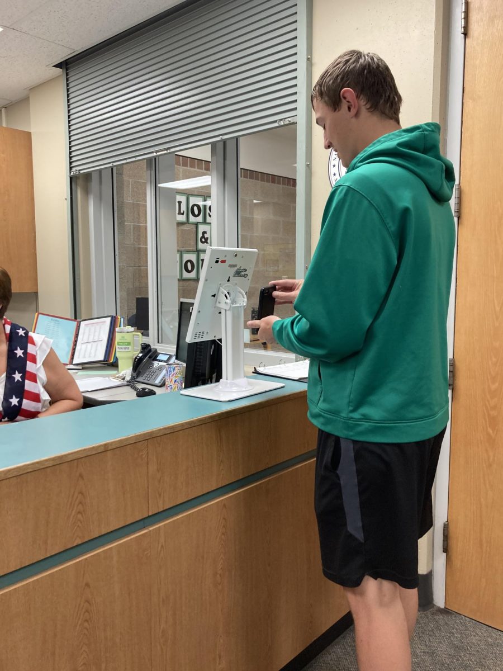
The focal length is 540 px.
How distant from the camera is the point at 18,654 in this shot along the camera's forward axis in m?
1.05

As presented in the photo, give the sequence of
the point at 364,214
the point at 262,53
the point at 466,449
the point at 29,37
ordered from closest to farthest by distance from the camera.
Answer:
the point at 364,214
the point at 466,449
the point at 262,53
the point at 29,37

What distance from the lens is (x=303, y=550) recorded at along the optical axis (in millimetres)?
1760

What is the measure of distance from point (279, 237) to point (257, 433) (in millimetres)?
2847

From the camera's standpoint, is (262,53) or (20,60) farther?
(20,60)

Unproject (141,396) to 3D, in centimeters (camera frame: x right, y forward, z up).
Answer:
(-48, 233, -26)

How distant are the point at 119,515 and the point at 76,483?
146 mm

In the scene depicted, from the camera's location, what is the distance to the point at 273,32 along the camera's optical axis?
254cm

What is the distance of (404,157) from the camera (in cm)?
113

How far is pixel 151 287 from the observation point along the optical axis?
3703mm

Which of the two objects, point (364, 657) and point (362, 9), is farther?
point (362, 9)

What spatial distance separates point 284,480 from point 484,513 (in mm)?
930

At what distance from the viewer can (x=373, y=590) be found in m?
1.20

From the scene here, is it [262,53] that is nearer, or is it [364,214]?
[364,214]

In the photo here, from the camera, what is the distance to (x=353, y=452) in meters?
1.14

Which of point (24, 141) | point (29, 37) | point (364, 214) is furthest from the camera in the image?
point (24, 141)

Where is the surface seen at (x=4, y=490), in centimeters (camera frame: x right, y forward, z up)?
(-46, 100, -29)

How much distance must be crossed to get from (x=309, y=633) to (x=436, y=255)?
1337 mm

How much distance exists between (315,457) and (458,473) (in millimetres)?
723

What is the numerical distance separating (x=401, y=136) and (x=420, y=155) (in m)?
0.06

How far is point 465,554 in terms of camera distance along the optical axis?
2143 millimetres

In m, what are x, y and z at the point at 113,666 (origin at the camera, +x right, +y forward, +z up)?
(-0.31, 1.21, -0.75)

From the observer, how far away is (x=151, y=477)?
1275mm
